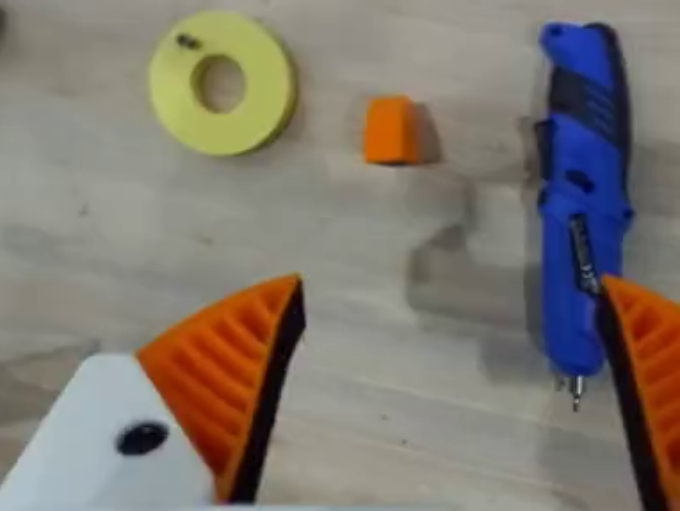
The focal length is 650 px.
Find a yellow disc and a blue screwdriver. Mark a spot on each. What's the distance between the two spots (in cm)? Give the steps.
Yellow disc: at (212, 34), depth ≈ 40.3 cm
Blue screwdriver: at (584, 132), depth ≈ 36.9 cm
Difference across the image ≈ 23.2 cm
Depth difference = 40.3 − 36.9 = 3.4 cm
Total distance = √(difference across the image² + depth difference²) = √(23.2² + 3.4²) = 23.4 cm
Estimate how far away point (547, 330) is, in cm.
38.9
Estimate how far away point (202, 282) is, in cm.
43.8
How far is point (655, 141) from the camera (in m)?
0.403
